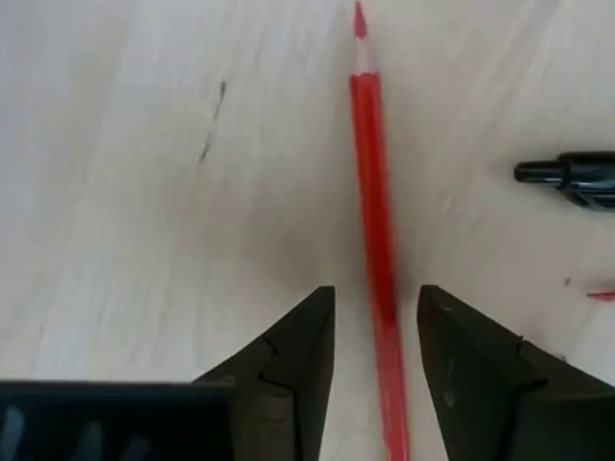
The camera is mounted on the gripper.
<question>Could you tell me how far apart the spot at (21, 346) and the spot at (254, 22) really are?</question>
<answer>Estimated: 0.113 m.</answer>
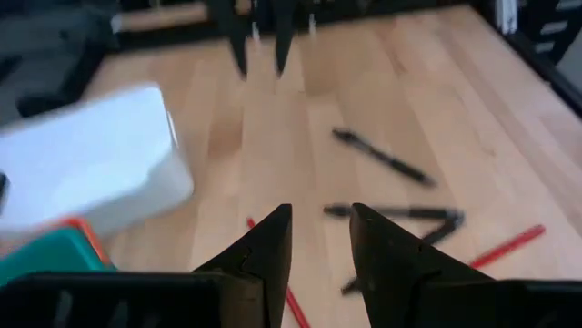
<question>Could you tell me how far apart the spot at (562, 21) and the spot at (52, 156) really are?</question>
<answer>Estimated: 0.906 m.</answer>
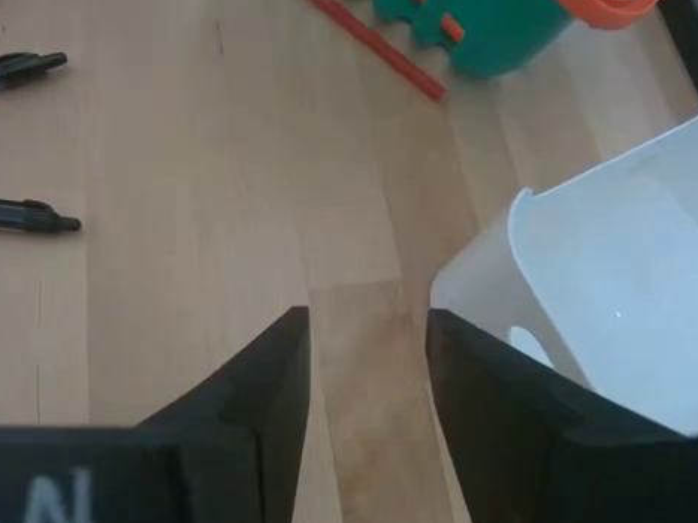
<question>Could you tell me how far apart the spot at (589, 353) and the spot at (571, 62) really are?</question>
<answer>Estimated: 0.192 m.</answer>
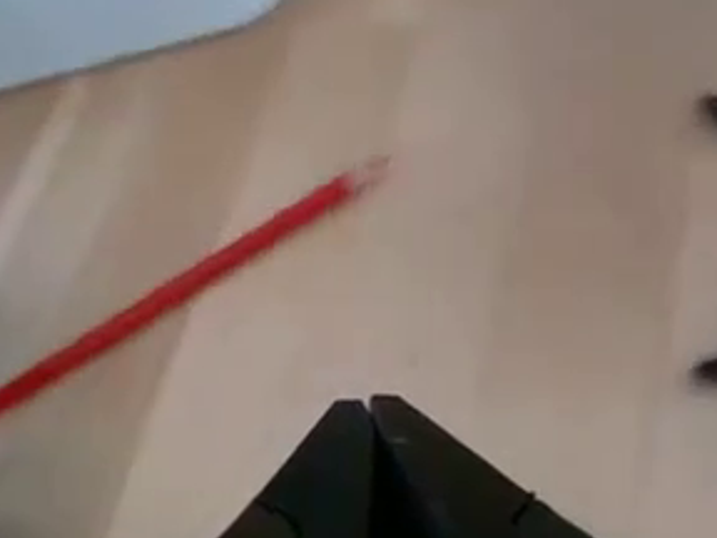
<question>Could you tell me how far apart the spot at (272, 464) and the spot at (402, 93) really are?</question>
<answer>Estimated: 0.137 m.</answer>
